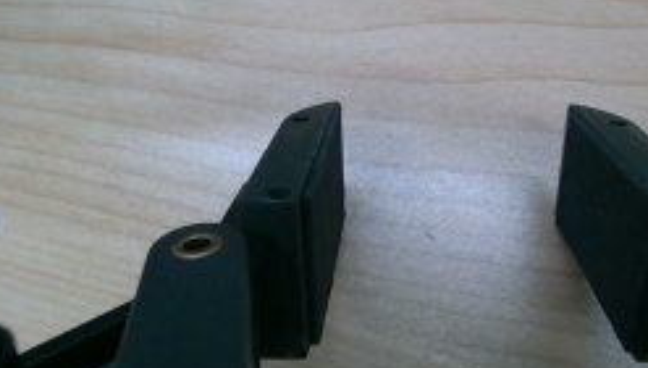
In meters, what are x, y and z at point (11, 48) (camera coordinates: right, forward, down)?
(-0.070, 0.138, -0.031)

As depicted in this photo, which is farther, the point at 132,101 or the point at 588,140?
the point at 132,101

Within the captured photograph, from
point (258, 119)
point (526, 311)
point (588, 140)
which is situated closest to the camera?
point (588, 140)

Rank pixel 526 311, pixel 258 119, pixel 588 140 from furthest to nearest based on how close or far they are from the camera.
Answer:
1. pixel 258 119
2. pixel 526 311
3. pixel 588 140

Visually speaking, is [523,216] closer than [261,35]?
Yes

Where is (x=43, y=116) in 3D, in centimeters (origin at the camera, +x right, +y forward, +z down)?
(-5.9, 12.9, -1.5)

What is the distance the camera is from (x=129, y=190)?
0.120 meters

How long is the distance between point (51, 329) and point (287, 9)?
0.080 m

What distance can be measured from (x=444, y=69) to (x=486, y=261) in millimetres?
43

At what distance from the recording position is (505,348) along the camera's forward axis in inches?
3.83

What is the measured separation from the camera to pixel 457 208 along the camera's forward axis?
108 millimetres

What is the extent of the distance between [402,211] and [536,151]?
3.0cm

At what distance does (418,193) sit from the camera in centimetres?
11.1

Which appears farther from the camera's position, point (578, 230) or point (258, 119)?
point (258, 119)

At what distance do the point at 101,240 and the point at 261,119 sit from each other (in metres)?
0.038

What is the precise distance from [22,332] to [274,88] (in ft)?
0.211

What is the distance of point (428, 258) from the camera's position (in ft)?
0.345

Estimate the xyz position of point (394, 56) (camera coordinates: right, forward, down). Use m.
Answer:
(0.016, 0.124, -0.028)

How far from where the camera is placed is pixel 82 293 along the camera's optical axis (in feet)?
0.368

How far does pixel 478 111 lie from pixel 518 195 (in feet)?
0.066

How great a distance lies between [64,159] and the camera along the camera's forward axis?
124 millimetres

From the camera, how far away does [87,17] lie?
0.459ft

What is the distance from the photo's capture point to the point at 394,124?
117 mm
